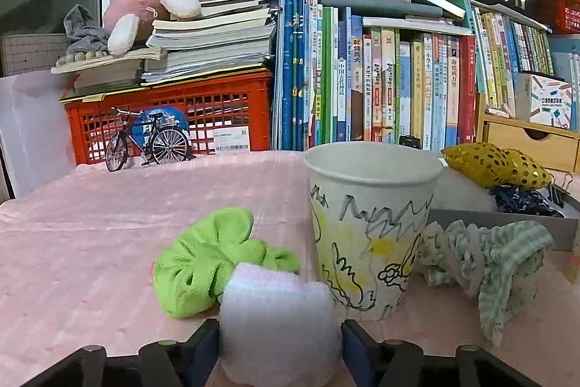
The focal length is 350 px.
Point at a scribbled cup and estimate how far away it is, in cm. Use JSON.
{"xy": [371, 193], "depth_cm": 15.1}
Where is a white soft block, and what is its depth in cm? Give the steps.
Location: (281, 336)
Endpoints: (219, 318), (340, 345)
Apparent size = sqrt((340 - 219)^2 + (345 - 318)^2) = 124 px
Actual size: about 4.9 cm
Depth = focal length * actual size / apparent size = 350 * 4.9 / 124 = 13.8 cm
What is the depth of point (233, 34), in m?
0.454
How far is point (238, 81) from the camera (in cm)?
48.7
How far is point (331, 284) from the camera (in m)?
0.195
